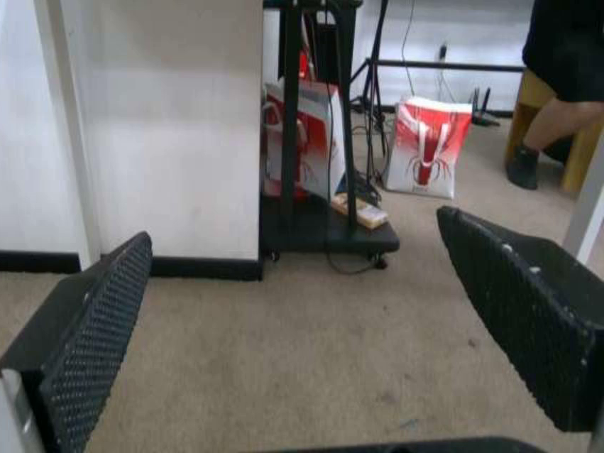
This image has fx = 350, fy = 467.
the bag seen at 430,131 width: 0.9 ft.
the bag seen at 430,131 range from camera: 4.7 ft.
